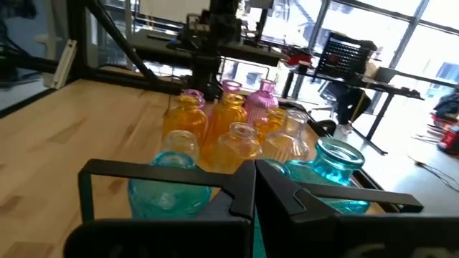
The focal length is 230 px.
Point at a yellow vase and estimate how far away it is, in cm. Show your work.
Location: (238, 145)
Edges: (217, 144), (259, 155)
Span in pixels = √((259 − 217)² + (155 − 144)²) = 43 px
True span ≈ 5.4 cm
Distance from the camera = focal length × true span ÷ span in pixels = 230 × 5.4 ÷ 43 = 28.9 cm
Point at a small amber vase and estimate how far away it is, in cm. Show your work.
Location: (185, 118)
Edges: (164, 116), (206, 120)
Span in pixels = √((206 − 164)² + (120 − 116)²) = 42 px
True span ≈ 5.9 cm
Distance from the camera = focal length × true span ÷ span in pixels = 230 × 5.9 ÷ 42 = 32.3 cm
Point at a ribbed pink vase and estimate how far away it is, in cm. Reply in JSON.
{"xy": [262, 100], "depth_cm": 42.0}
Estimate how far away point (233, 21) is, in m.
0.537
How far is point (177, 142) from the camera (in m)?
0.267
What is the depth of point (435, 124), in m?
4.099
